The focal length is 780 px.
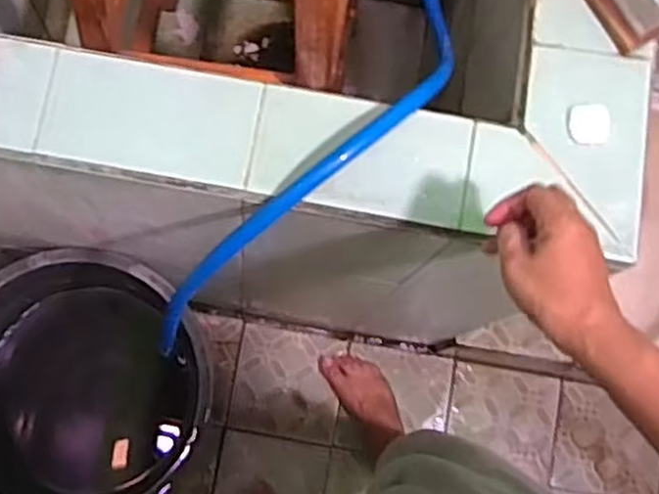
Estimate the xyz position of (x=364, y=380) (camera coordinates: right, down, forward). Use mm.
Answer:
(60, 251, 1460)

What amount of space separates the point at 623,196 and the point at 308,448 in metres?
0.868

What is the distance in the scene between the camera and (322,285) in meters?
1.461

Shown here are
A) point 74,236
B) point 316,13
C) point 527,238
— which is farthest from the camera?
point 74,236

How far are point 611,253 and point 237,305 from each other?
2.722 ft

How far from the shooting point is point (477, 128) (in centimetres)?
76.4

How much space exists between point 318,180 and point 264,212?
0.059m

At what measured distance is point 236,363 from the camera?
146.0 cm

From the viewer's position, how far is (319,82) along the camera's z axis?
2.869 ft

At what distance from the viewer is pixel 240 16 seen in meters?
1.438

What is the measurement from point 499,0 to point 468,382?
771 mm

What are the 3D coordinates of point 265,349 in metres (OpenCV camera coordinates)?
(-0.125, 0.198, 1.470)

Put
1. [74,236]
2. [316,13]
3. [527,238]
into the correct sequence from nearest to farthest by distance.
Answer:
[527,238], [316,13], [74,236]

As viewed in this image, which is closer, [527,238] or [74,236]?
[527,238]

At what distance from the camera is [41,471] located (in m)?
1.795

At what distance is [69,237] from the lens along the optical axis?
1.040 metres

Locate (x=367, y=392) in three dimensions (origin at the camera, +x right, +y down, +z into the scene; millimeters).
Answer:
(65, 272, 1444)

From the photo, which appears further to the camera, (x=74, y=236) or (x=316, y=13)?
(x=74, y=236)

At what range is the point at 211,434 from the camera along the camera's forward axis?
1440 mm

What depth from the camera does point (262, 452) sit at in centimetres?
145.6

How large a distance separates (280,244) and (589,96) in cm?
76.2

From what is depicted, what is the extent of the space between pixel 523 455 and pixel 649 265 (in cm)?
41.9
